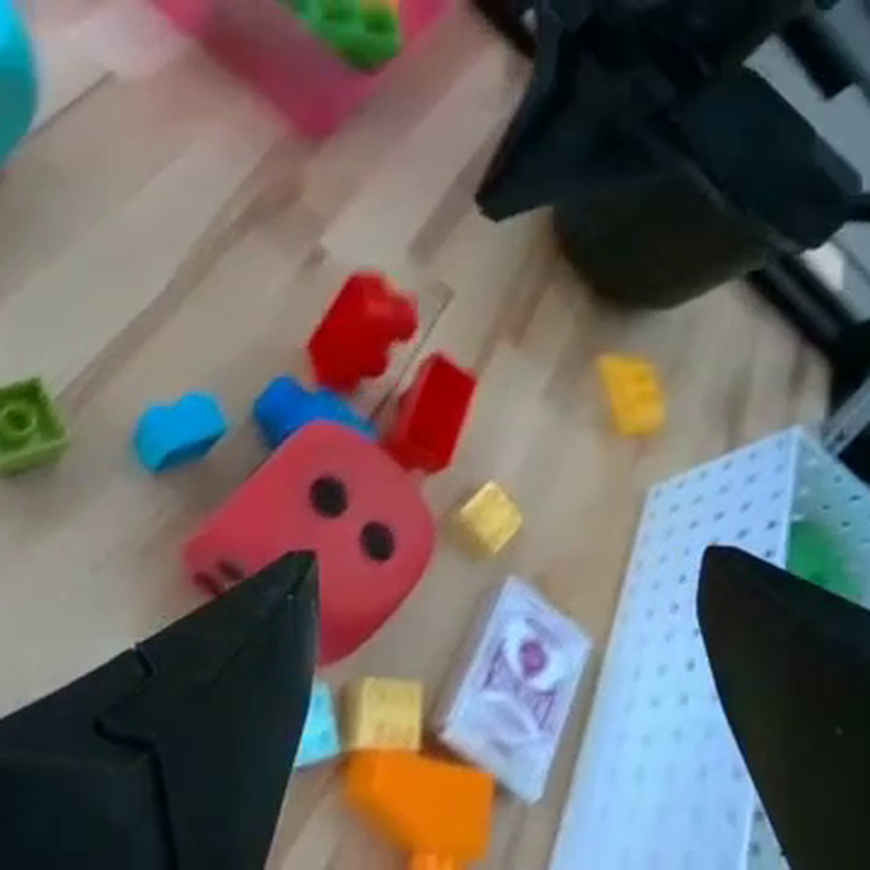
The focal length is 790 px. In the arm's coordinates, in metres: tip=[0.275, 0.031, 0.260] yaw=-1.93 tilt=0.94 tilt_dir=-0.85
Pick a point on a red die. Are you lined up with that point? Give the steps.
Red die: pixel (332, 503)
Where the gripper would land if lowered vertically: (112, 730)
Error right in the picture ≈ 0.057 m
Error up in the picture ≈ 0.084 m
Picture right, in the arm's axes = (cos(yaw), sin(yaw)) = (cos(-1.93), sin(-1.93)) = (-0.352, -0.936)
Picture up, in the arm's axes = (-sin(yaw), cos(yaw)) = (0.936, -0.352)
Move = error right × picture right + error up × picture up = 0.057 × (-0.352, -0.936) + 0.084 × (0.936, -0.352) = (0.059, -0.083) m
Goal = tip + move = (0.275, 0.031) + (0.059, -0.083) = (0.334, -0.052) m
Distance to move = √(0.059² + (-0.083)²) = 0.102 m
Lined up (within 0.02 m)? 0.102 ≥ 0.02, so no
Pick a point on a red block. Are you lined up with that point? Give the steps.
Red block: pixel (370, 317)
Where the gripper would land if lowered vertically: (112, 730)
Error right in the picture ≈ 0.086 m
Error up in the picture ≈ 0.205 m
Picture right, in the arm's axes = (cos(yaw), sin(yaw)) = (cos(-1.93), sin(-1.93)) = (-0.352, -0.936)
Picture up, in the arm's axes = (-sin(yaw), cos(yaw)) = (0.936, -0.352)
Move = error right × picture right + error up × picture up = 0.086 × (-0.352, -0.936) + 0.205 × (0.936, -0.352) = (0.162, -0.153) m
Goal = tip + move = (0.275, 0.031) + (0.162, -0.153) = (0.437, -0.122) m
Distance to move = √(0.162² + (-0.153)²) = 0.223 m
Lined up (within 0.02 m)? 0.223 ≥ 0.02, so no
